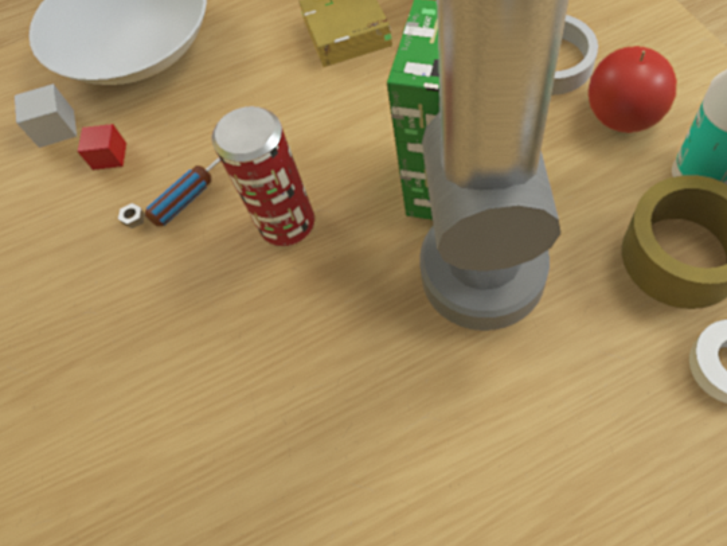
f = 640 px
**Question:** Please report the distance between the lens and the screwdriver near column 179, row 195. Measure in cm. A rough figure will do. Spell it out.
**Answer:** sixty-two centimetres

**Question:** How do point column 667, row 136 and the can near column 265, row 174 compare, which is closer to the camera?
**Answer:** the can near column 265, row 174

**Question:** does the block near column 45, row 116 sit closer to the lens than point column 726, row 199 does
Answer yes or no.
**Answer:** no

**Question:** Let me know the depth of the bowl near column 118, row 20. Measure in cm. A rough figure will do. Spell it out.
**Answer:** seventy-six centimetres

